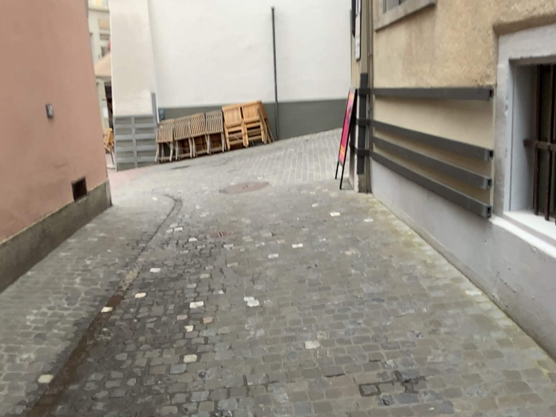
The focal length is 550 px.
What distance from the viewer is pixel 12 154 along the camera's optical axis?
4460 millimetres

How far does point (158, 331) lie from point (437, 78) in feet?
9.00

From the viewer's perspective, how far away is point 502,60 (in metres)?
3.13

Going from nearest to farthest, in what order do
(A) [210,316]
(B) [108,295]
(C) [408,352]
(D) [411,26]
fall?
(C) [408,352], (A) [210,316], (B) [108,295], (D) [411,26]

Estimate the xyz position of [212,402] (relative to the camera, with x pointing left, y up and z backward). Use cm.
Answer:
(32, -96, -275)

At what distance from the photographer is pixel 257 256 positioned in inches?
190

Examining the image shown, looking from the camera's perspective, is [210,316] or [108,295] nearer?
[210,316]

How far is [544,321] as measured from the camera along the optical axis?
2844 millimetres

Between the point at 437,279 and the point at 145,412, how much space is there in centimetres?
231

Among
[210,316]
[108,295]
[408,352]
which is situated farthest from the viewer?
[108,295]

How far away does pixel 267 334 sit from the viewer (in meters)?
3.45

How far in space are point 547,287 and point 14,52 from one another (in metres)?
4.37

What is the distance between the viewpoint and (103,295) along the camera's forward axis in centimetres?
436

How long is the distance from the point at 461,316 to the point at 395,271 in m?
0.91

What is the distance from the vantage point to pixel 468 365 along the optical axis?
9.51 ft

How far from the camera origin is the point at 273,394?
2.78 m

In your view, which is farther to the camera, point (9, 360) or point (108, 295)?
point (108, 295)

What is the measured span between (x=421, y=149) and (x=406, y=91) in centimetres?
67

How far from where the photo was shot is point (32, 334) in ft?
12.2

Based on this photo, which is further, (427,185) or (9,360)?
(427,185)

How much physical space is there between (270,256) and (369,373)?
1.99 m

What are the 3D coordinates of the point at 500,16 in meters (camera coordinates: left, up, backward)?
(-1.24, 1.08, -3.14)

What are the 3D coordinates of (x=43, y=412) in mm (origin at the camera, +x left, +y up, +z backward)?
(1191, -1037, -2769)
